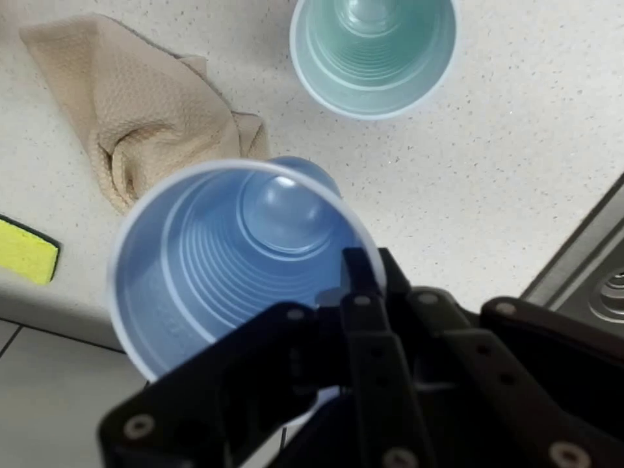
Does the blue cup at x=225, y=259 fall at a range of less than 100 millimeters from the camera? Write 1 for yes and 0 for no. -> 0
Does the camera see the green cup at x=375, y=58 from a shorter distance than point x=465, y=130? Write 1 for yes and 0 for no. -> 1
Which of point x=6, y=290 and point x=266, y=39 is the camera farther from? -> point x=6, y=290
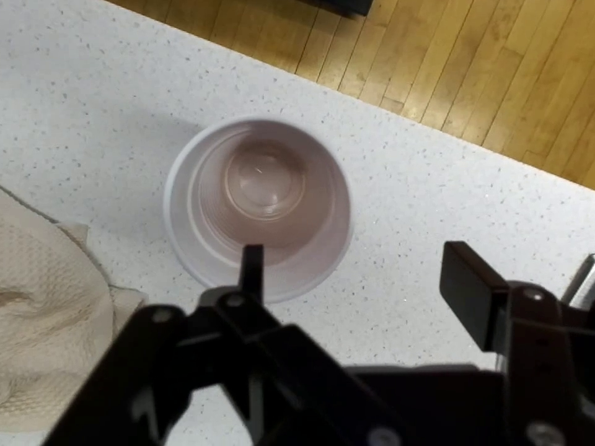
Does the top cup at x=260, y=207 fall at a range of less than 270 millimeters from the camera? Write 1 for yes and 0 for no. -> 0
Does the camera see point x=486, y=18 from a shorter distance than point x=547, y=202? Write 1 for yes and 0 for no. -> 0
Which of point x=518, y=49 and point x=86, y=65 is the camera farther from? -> point x=518, y=49
